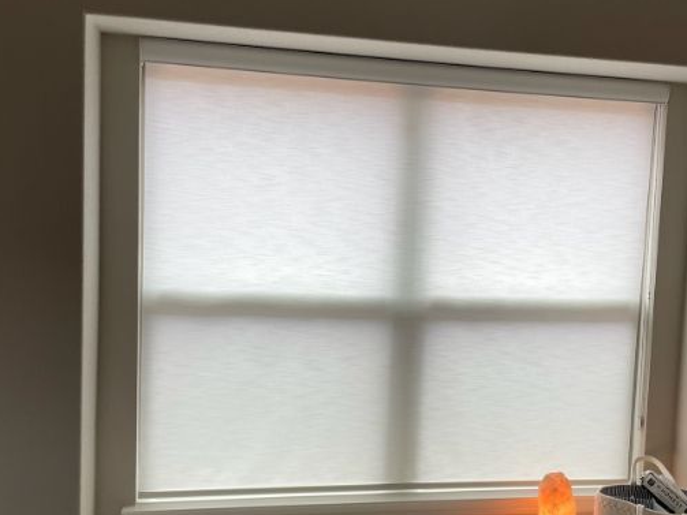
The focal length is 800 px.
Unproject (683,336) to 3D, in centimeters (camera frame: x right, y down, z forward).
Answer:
(104, 24, 235)

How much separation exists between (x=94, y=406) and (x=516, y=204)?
1286mm

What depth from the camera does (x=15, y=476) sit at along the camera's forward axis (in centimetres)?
197

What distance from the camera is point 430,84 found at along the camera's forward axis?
2199 millimetres

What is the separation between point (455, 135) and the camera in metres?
2.27

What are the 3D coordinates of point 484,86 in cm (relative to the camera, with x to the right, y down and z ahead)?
(39, -47, 221)

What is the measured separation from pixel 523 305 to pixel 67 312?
4.04ft

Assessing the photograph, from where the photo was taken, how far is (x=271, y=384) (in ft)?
7.36

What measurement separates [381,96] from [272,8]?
1.38ft

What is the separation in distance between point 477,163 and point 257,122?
624 mm

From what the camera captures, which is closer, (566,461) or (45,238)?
(45,238)

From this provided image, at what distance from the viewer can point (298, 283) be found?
2.24m

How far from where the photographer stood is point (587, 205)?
2.32 m

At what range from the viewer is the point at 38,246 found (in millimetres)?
1947

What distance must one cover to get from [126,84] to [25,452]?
3.13 feet

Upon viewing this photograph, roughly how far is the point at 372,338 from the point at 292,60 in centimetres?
79

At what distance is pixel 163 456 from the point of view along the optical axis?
2218 mm

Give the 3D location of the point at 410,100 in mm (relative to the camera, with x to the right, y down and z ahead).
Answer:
(189, -439, 2255)

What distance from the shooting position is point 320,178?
2.23m

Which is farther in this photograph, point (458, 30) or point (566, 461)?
point (566, 461)
